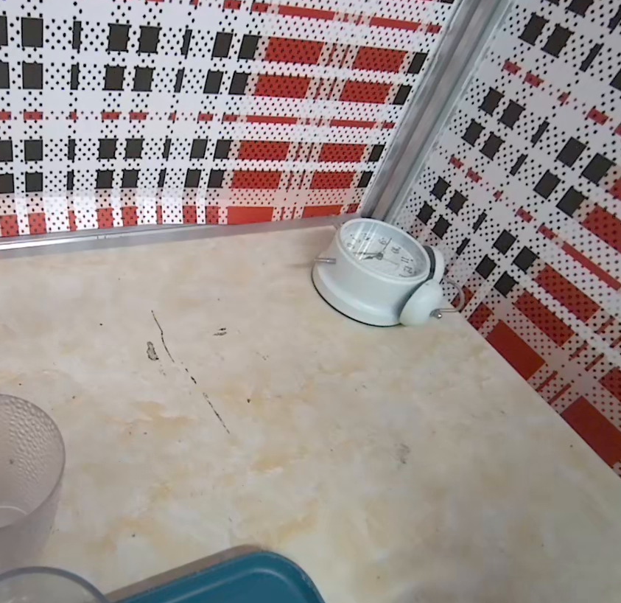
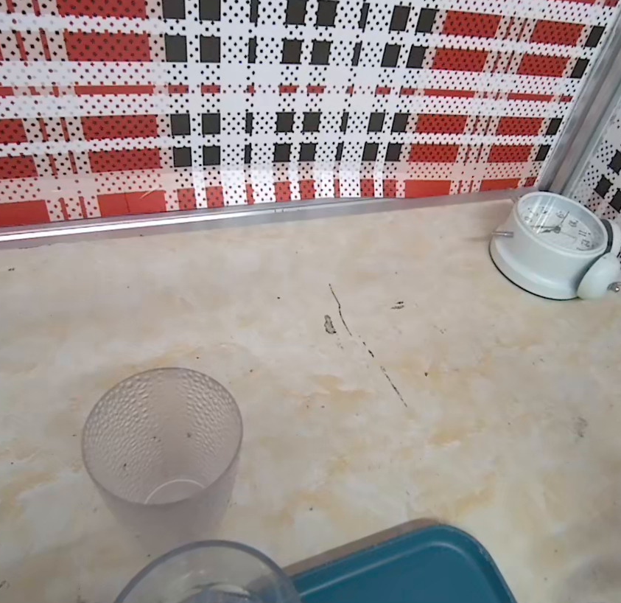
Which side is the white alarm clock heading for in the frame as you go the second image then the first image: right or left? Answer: left
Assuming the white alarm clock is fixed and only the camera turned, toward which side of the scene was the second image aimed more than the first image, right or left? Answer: left
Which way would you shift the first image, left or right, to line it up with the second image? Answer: right
